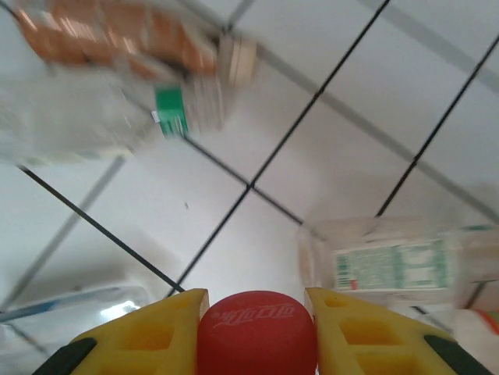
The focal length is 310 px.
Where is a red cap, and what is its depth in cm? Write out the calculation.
Location: (253, 332)
Edges: (198, 333), (315, 333)
Apparent size = 315 - 198 = 117 px
True size ≈ 2.6 cm
Depth = focal length * true size / apparent size = 310 * 2.6 / 117 = 6.9 cm
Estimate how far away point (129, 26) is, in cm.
21.0
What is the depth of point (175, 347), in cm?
6.0
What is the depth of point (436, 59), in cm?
26.8
